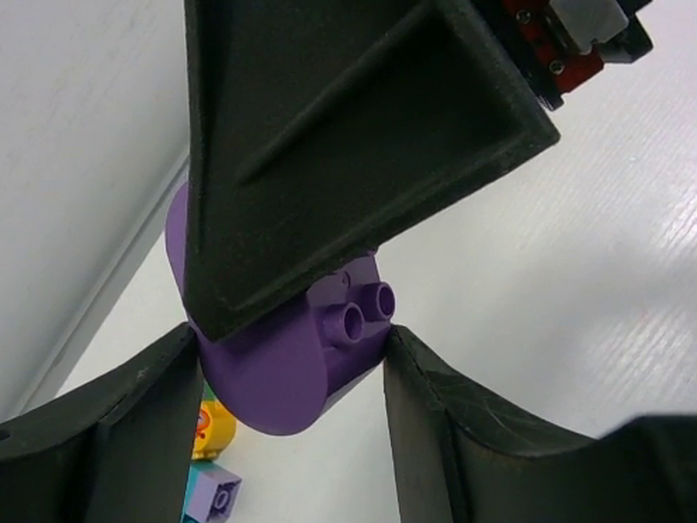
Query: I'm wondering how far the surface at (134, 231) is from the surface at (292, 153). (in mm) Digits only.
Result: 503
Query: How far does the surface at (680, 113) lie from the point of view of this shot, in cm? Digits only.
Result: 35.9
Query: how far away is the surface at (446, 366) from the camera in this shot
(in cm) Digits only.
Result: 11.3
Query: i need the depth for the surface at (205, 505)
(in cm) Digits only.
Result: 38.6
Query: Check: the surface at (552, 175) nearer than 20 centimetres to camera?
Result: Nope
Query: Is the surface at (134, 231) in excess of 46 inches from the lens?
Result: Nope
